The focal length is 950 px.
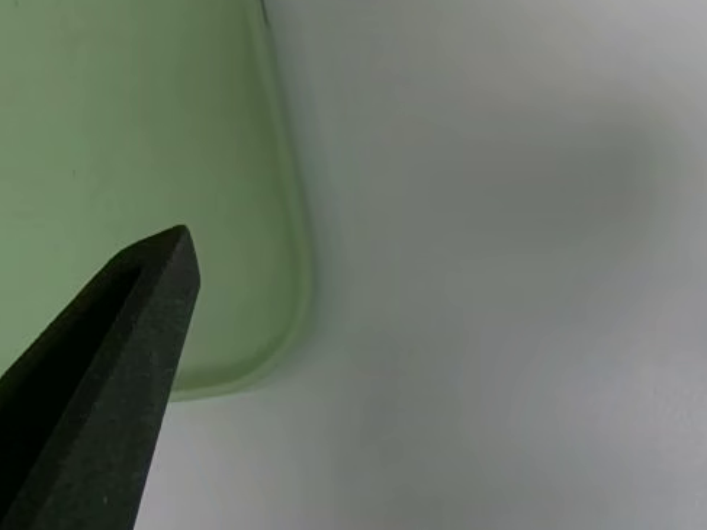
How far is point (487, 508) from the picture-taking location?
0.877 feet

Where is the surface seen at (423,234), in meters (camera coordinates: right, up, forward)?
(0.020, 0.008, 0.266)

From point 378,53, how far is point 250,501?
0.140m

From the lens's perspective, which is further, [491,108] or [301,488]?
[301,488]

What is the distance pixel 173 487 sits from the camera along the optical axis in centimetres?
30.2

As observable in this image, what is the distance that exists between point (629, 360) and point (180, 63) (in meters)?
0.154

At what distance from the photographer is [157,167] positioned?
0.290 metres

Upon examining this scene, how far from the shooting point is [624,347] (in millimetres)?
250

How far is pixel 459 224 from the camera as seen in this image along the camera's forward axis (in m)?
0.262

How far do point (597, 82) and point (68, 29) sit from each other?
158 mm

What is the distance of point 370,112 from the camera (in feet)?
0.878

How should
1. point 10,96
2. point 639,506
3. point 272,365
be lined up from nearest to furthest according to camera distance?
point 639,506 < point 272,365 < point 10,96

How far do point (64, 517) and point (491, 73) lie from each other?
0.196 m

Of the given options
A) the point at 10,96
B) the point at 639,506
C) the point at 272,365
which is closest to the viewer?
the point at 639,506

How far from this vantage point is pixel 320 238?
0.276m

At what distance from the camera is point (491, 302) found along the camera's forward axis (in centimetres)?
26.1

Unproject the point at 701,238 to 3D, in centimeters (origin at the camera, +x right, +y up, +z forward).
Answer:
(9.2, 0.7, 24.0)

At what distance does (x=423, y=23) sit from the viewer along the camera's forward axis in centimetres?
26.0

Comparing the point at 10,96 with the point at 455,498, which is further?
the point at 10,96

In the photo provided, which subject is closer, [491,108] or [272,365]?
[491,108]

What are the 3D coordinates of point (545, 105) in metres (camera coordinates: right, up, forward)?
(0.052, 0.043, 0.251)

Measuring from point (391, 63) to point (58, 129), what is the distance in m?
0.106

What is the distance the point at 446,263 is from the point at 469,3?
71mm
